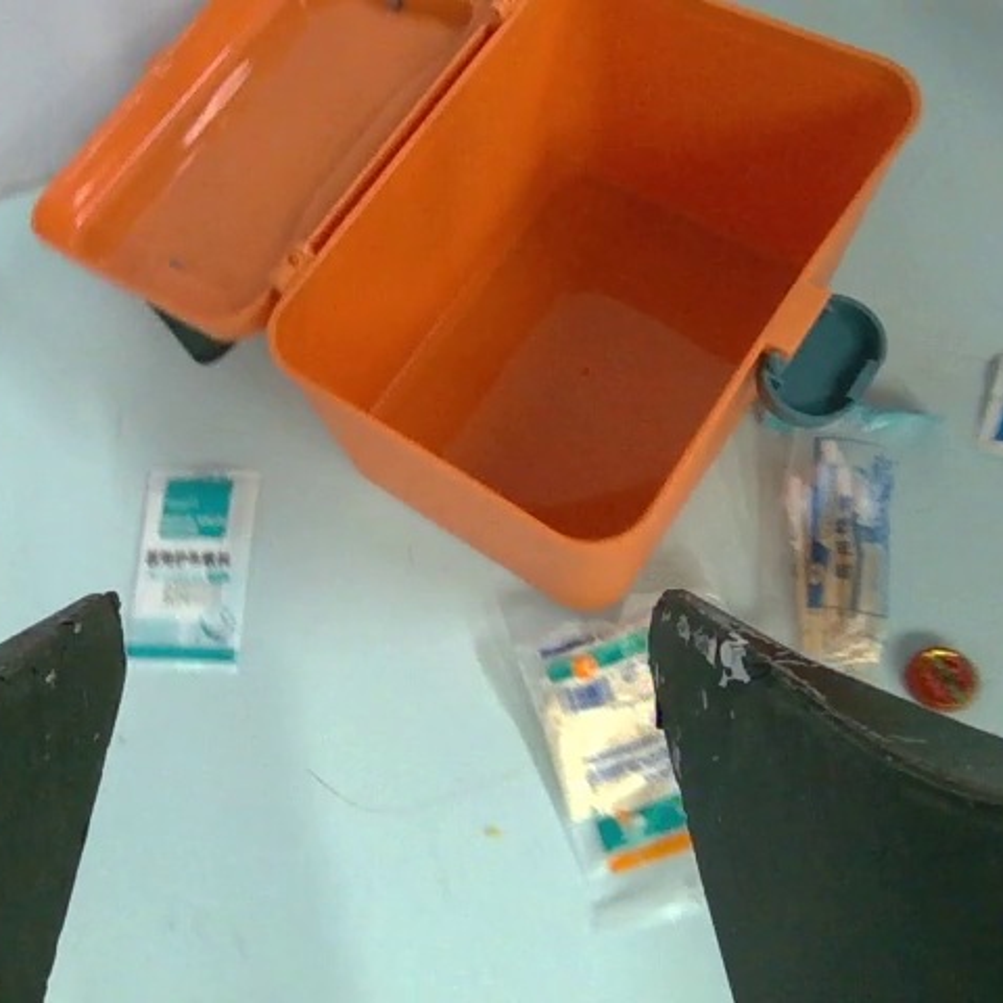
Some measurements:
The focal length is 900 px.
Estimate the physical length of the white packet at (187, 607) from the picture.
9.8 cm

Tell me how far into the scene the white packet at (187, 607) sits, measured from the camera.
43.6 cm

